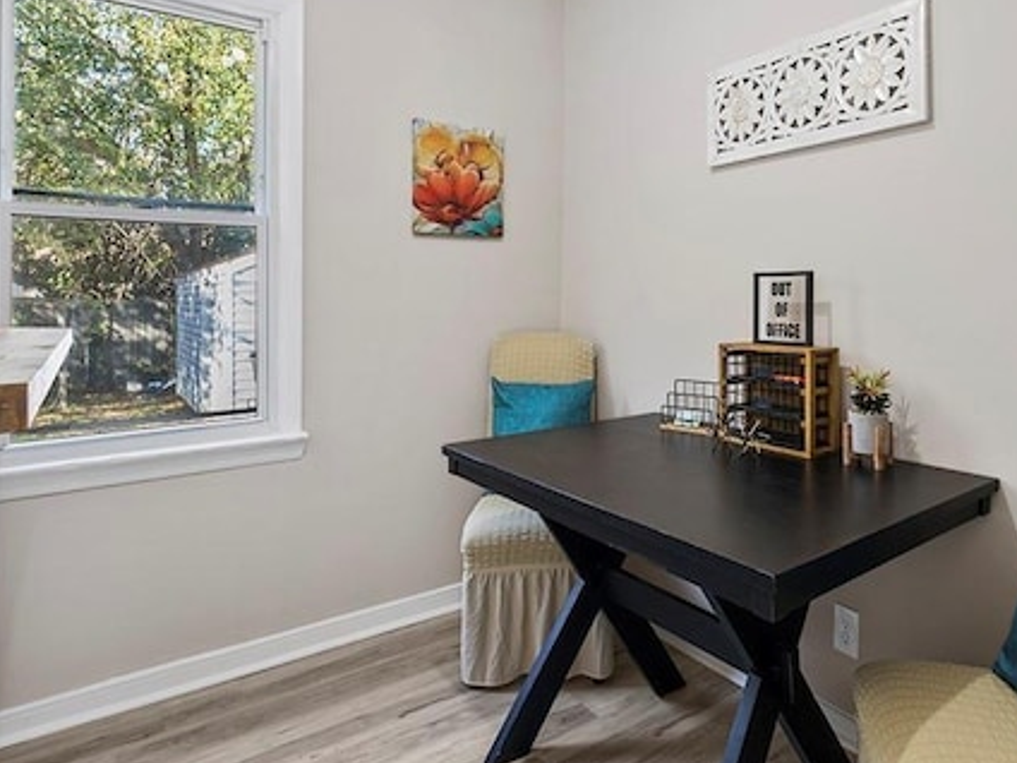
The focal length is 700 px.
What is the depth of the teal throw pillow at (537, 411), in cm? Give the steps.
Opposite edges: (490, 407), (594, 407)
True size ≈ 38.7 cm
Size in pixels = 594 − 490 = 104 px
Distance from the camera = focal length × true size ÷ size in pixels = 700 × 38.7 ÷ 104 = 260.5 cm
